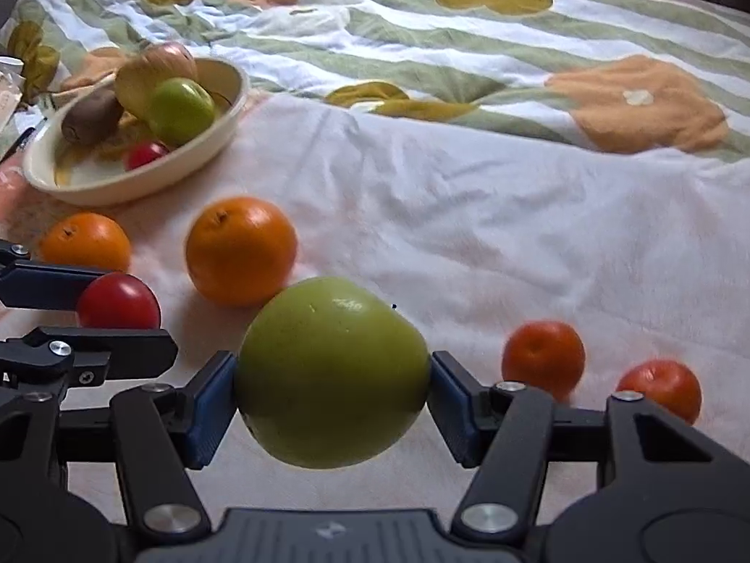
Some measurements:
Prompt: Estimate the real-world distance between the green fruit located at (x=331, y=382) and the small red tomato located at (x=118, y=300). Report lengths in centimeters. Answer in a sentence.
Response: They're about 9.7 cm apart.

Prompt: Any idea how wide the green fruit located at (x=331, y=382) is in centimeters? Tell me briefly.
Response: Close to 4.5 cm.

